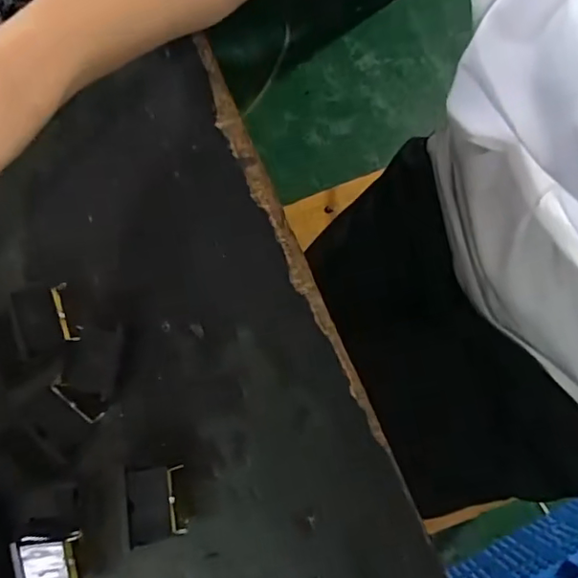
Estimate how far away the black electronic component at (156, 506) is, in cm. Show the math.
Edge pixels: (156, 467), (156, 542)
True size ≈ 3.5 cm
Size in pixels = 542 - 467 = 75 px
Focal length ≈ 540 px
Depth = focal length * true size / size in pixels = 540 * 3.5 / 75 = 25.2 cm
